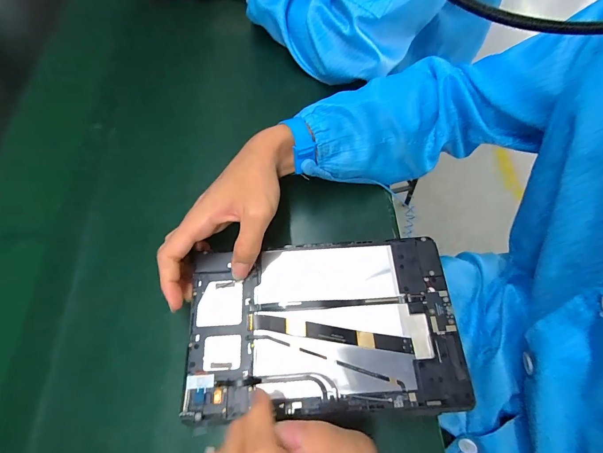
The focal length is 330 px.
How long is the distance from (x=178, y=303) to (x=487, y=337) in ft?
1.14

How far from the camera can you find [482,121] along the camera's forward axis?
1.125 feet

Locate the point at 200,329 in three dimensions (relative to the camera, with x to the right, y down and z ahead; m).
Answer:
(-0.093, 0.095, 0.301)

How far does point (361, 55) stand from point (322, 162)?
168 mm

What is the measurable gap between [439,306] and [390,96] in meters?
0.22

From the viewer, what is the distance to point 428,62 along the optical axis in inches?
15.25

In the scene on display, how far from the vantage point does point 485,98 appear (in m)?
0.34

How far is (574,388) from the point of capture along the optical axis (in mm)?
259

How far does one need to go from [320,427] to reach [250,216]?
0.17 meters

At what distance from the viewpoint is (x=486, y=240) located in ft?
4.09

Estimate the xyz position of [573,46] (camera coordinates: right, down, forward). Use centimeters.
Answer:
(22.6, -14.9, 27.2)

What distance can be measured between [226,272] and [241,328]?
0.186 ft

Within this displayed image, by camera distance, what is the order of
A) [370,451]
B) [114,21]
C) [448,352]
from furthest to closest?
1. [114,21]
2. [448,352]
3. [370,451]

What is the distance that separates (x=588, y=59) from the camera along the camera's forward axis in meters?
0.26

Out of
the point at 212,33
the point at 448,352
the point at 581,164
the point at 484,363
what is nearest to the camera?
the point at 581,164

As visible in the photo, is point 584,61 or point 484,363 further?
point 484,363

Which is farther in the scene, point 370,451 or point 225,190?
point 225,190

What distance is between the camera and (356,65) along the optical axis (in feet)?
1.38

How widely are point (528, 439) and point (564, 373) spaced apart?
0.401 ft

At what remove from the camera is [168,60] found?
63.1 centimetres

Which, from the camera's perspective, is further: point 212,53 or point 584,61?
point 212,53

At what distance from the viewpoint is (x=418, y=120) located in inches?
14.10

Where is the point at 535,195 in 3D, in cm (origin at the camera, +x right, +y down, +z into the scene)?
(22.9, -3.1, 31.9)
